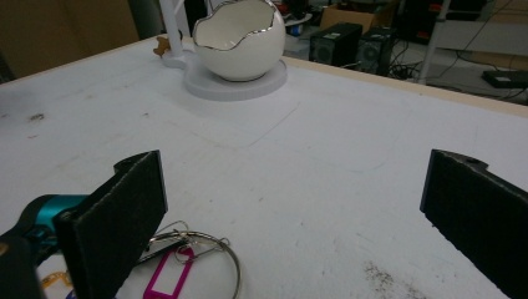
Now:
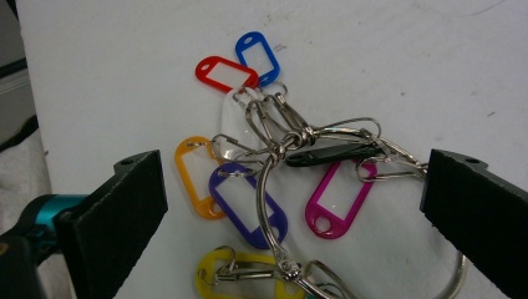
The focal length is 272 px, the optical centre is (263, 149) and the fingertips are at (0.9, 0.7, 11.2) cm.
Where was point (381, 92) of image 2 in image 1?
[197, 203]
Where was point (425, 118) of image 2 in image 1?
[223, 212]
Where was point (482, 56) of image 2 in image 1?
[255, 167]
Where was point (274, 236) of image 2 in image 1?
out of view
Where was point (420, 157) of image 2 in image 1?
[221, 237]
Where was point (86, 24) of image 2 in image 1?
out of view
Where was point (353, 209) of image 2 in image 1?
[178, 285]
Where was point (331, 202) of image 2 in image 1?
[162, 285]
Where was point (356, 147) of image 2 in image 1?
[175, 242]
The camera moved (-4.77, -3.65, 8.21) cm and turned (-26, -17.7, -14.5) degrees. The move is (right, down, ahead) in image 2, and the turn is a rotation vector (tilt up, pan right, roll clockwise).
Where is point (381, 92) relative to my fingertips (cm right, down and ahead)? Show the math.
In image 1: (197, 203)
Lens distortion: small
Without the rotation = (197, 203) rotated by (26, 17.7, 14.5) degrees = (287, 70)
Shift in x = 287 - 381 = -94 px
Pixels from centre = 287 - 263 = 24 px
Depth = (focal length * move right - pixels from centre * move ahead) / shift = (272 * (-4.77) - 24 * 8.21) / (-94) = (-1297.44 - 197.04) / (-94) = -1494.48 / (-94) = 15.9 cm
Right of the camera = (x - centre x) * depth / focal length = (381 - 263) * 15.9 / 272 = 6.9 cm
Down from the camera = (y - centre y) * depth / focal length = (92 - 149) * 15.9 / 272 = -3.3 cm
From the fingertips = (right, down, depth) - fingertips = (6.9, -3.3, 15.9) - (0.9, 0.7, 11.2) = (6.0, -4.0, 4.7) cm
Between the fingers? no
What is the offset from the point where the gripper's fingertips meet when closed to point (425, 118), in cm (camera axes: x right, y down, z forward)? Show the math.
In image 1: (223, 212)
Lens distortion: small
Without the rotation = (223, 212) rotated by (26, 17.7, 14.5) degrees = (310, 86)
Shift in x = 310 - 425 = -115 px
Pixels from centre = 310 - 263 = 47 px
Depth = (focal length * move right - pixels from centre * move ahead) / shift = (272 * (-4.77) - 47 * 8.21) / (-115) = (-1297.44 - 385.87) / (-115) = -1683.31 / (-115) = 14.6 cm
Right of the camera = (x - centre x) * depth / focal length = (425 - 263) * 14.6 / 272 = 8.7 cm
Down from the camera = (y - centre y) * depth / focal length = (118 - 149) * 14.6 / 272 = -1.7 cm
From the fingertips = (right, down, depth) - fingertips = (8.7, -1.7, 14.6) - (0.9, 0.7, 11.2) = (7.8, -2.4, 3.4) cm
Between the fingers? no
